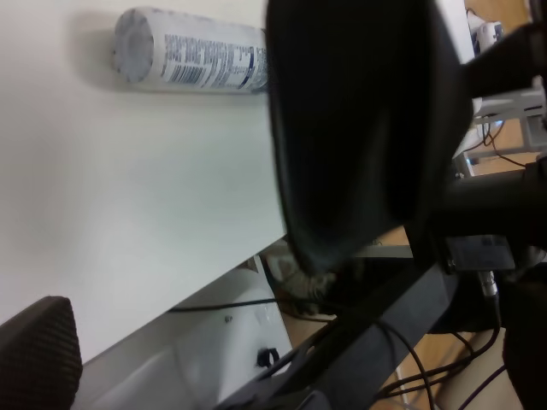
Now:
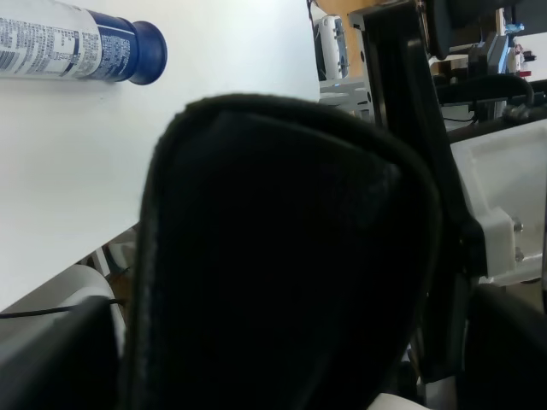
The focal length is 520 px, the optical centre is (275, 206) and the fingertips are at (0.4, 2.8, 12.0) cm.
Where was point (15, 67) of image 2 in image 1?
[202, 82]
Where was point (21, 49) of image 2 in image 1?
[208, 65]
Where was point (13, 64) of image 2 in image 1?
[201, 78]
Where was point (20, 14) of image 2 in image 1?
[207, 34]
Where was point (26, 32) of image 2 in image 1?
[211, 50]
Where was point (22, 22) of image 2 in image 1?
[208, 41]
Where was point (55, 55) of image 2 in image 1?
[234, 69]
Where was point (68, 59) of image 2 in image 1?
[245, 72]
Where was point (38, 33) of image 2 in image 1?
[221, 50]
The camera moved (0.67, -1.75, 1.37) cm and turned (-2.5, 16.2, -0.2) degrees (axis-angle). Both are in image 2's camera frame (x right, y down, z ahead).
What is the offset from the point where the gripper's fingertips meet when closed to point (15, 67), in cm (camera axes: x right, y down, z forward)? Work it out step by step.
Match in image 1: (202, 82)
Lens distortion: small, but the point shifts too little to triangulate reliably
Estimated depth ≈ 30.1 cm
Right of the camera ≈ -14.9 cm
Down from the camera ≈ -7.9 cm
From the fingertips = (right, down, depth) - fingertips = (-14.9, -7.9, 30.1) - (0.4, 2.8, 12.0) = (-15.3, -10.7, 18.1) cm
If I closed now, would that point be between the fingertips? no
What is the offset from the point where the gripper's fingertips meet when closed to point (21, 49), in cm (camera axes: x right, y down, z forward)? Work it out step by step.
Match in image 1: (208, 65)
Lens distortion: small, but the point shifts too little to triangulate reliably
Estimated depth ≈ 29.3 cm
Right of the camera ≈ -14.1 cm
Down from the camera ≈ -8.7 cm
From the fingertips = (right, down, depth) - fingertips = (-14.1, -8.7, 29.3) - (0.4, 2.8, 12.0) = (-14.5, -11.5, 17.3) cm
If I closed now, would that point be between the fingertips? no
